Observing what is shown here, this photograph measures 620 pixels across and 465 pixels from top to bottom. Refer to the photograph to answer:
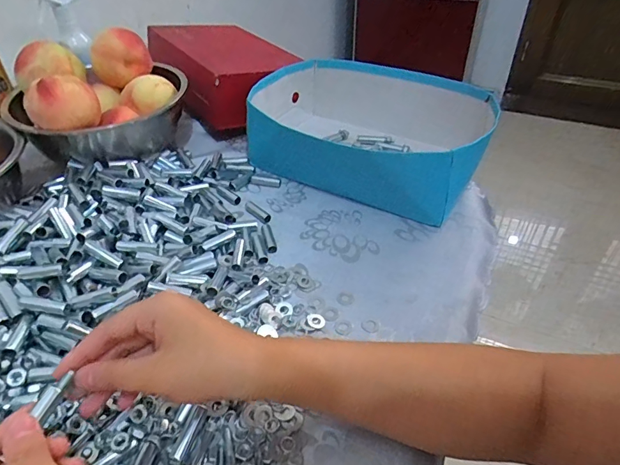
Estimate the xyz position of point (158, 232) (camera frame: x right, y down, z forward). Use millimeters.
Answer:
(-165, 0, 465)

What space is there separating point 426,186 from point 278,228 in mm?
176

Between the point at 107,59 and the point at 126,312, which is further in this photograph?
the point at 107,59

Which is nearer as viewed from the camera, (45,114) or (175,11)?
(45,114)

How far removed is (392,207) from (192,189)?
25.6 centimetres

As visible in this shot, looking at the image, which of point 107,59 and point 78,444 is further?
point 107,59

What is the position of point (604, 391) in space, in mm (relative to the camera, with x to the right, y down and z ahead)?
(188, 101, 274)

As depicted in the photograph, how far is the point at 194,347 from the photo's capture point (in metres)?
0.259

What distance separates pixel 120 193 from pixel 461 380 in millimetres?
395

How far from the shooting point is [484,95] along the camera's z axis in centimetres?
57.1

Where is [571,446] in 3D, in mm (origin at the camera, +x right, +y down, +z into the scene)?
(170, 140, 280)

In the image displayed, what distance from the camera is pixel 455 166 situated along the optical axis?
0.465 meters

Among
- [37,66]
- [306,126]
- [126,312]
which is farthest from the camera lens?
[306,126]

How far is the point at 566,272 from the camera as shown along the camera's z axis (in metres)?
1.506

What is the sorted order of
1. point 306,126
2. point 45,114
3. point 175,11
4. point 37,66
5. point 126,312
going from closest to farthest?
point 126,312 < point 45,114 < point 37,66 < point 306,126 < point 175,11

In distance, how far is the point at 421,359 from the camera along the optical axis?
0.305m

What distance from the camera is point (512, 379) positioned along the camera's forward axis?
294 millimetres

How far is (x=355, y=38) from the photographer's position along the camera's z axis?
2.251 m

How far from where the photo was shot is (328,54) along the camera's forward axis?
2.465 metres

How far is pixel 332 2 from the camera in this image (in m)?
2.006

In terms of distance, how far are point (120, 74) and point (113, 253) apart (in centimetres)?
32.4

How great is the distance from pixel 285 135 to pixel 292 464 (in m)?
0.355

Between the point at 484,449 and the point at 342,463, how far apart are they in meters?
0.099
